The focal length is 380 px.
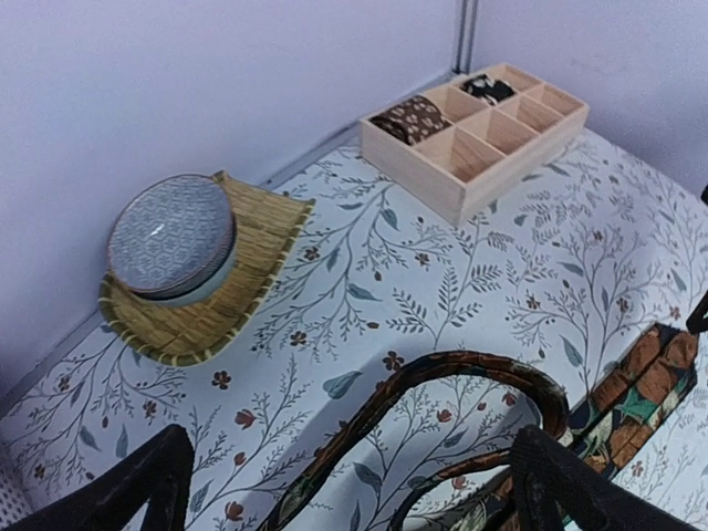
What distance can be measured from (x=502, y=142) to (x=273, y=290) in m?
0.327

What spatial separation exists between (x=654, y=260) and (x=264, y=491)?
45.9 centimetres

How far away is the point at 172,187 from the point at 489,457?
328mm

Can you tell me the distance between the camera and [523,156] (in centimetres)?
38.1

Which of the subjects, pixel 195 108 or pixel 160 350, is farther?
pixel 195 108

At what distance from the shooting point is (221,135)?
0.373 metres

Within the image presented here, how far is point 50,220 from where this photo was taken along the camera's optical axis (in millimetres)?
265

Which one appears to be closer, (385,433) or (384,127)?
(385,433)

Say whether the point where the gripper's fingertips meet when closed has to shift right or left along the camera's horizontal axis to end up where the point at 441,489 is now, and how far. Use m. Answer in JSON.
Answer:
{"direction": "right", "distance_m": 0.065}

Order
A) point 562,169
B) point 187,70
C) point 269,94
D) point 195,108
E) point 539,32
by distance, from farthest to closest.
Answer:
1. point 539,32
2. point 562,169
3. point 269,94
4. point 195,108
5. point 187,70

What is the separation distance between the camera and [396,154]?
392mm

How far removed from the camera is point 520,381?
264mm

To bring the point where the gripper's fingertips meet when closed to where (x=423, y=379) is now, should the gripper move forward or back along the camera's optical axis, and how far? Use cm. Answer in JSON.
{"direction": "forward", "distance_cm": 18.5}

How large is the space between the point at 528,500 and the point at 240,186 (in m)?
0.380

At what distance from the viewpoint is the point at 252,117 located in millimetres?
389

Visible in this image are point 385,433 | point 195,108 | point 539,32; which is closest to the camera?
point 385,433

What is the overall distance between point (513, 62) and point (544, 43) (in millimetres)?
76

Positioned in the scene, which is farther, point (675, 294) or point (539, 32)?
point (539, 32)

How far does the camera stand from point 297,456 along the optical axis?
25.1 centimetres

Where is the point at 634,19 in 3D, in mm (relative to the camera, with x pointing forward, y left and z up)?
(367, -419, 355)

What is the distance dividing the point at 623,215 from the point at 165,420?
54.0 cm

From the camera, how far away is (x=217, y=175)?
0.395m

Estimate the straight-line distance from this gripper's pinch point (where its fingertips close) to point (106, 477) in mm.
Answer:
63

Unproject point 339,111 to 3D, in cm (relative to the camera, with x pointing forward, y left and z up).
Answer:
(48.9, 1.6, 20.4)

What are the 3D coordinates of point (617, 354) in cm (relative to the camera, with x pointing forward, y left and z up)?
(28.1, -24.6, -8.7)

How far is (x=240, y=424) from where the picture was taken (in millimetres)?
267

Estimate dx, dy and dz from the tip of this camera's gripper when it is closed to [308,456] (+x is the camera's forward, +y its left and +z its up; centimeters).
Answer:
(15.8, 3.2, -9.3)
